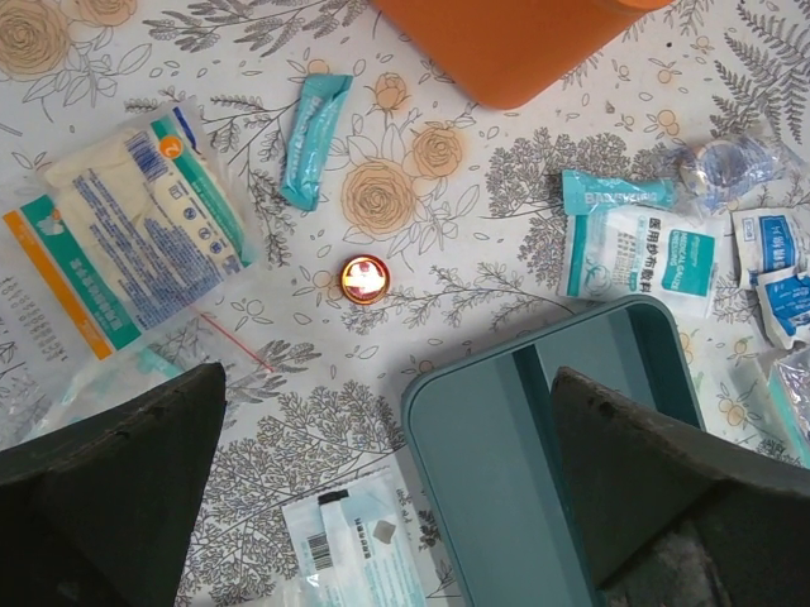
Which way, left or right, would the teal packet at x=327, y=87 travel in the picture if someone kicked it straight away from the white packet at x=639, y=249?

left

If you crop this photo from the bottom edge upward, is the white packet at x=639, y=249 the last of the two to be cut away, compared with the teal packet at x=327, y=87?

no

If objects in the photo were listed from top to bottom, which of the white packet at x=639, y=249 or the teal packet at x=327, y=87 would come earlier?

the teal packet

Put a dot at the midpoint of the white packet at x=639, y=249 and the teal packet at x=327, y=87: is the white packet at x=639, y=249 to the dot's right or left?

right

